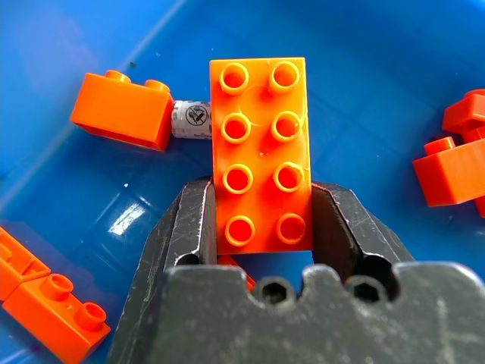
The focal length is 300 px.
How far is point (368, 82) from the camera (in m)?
0.138
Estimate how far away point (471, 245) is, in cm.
12.6
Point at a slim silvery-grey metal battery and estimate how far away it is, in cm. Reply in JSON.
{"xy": [190, 119], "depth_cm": 11.6}
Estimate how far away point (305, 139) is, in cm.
9.3
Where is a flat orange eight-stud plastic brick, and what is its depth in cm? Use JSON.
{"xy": [261, 155], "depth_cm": 9.2}
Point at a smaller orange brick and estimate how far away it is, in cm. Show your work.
Pixel: (125, 110)
Edge pixels: (78, 95), (171, 119)
Size in the image = √((171 - 78)² + (119 - 95)²) = 96 px
Real size ≈ 3.5 cm
Distance from the camera = focal length × real size / size in the image = 300 × 3.5 / 96 = 10.9 cm
